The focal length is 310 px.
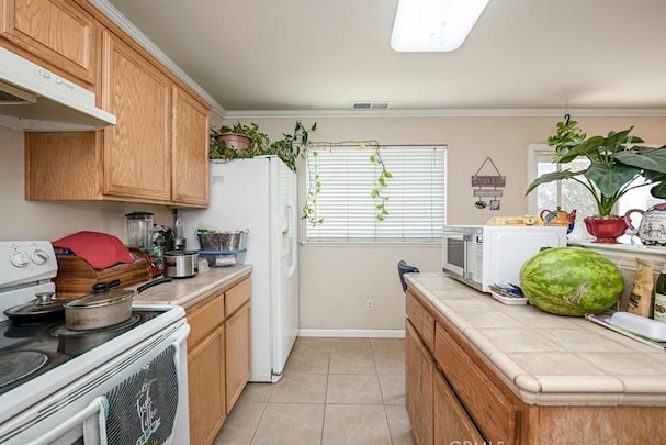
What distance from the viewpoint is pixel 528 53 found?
2.22 m

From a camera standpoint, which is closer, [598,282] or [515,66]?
[598,282]

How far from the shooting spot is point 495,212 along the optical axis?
3.40 m

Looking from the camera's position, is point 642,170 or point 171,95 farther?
point 171,95

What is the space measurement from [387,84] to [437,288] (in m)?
1.89

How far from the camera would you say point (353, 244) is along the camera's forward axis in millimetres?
3465

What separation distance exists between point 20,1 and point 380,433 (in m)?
2.60

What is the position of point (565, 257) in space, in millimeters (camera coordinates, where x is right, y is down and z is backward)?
(794, 120, -1074)

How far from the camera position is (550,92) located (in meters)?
2.90

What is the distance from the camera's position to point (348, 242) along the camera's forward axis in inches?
137

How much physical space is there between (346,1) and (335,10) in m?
0.09

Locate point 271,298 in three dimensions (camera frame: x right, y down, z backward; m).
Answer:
(-0.50, 0.61, -2.52)

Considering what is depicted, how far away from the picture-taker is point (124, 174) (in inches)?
60.3

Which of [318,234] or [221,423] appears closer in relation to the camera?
[221,423]

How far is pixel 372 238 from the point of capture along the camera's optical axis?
11.4 ft

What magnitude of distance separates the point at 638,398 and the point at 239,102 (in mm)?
3337

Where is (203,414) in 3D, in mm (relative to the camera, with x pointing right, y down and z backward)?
(-670, 993, -1609)

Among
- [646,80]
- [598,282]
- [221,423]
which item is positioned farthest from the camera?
[646,80]

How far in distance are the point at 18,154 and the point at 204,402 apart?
147 centimetres

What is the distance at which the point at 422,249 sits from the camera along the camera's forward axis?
3.44m

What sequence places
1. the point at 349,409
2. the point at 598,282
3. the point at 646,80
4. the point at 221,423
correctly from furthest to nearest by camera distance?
the point at 646,80 > the point at 349,409 > the point at 221,423 > the point at 598,282

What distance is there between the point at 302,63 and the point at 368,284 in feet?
7.44

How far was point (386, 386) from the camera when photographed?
96.7 inches
